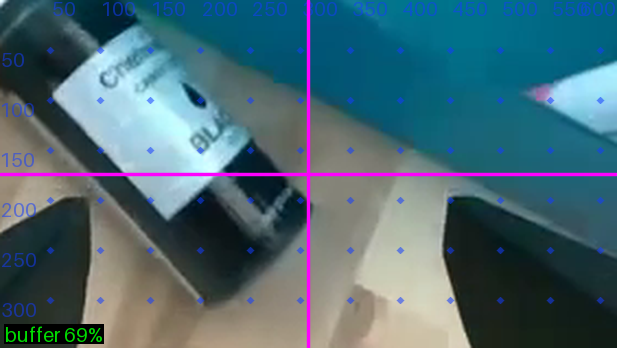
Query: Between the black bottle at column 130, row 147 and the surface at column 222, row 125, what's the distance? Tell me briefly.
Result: About 2.2 cm apart.
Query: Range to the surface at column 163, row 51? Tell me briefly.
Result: 16.0 cm or so.
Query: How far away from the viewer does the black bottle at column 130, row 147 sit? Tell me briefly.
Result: It's roughly 14.9 cm from the lens.
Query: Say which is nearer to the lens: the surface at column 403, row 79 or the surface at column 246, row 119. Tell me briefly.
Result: The surface at column 403, row 79, it seems.
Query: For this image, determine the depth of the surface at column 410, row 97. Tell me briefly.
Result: Looks like 16.4 cm.
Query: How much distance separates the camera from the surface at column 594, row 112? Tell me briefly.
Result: Roughly 17.8 cm.
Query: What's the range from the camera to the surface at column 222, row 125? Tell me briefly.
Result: The surface at column 222, row 125 sits about 16.1 cm away.
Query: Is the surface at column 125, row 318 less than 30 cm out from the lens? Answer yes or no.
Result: Yes
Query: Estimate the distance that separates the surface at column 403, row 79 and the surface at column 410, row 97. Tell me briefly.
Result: Roughly 1.0 cm.
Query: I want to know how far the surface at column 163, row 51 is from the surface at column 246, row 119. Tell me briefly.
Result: Estimated: 3.9 cm.
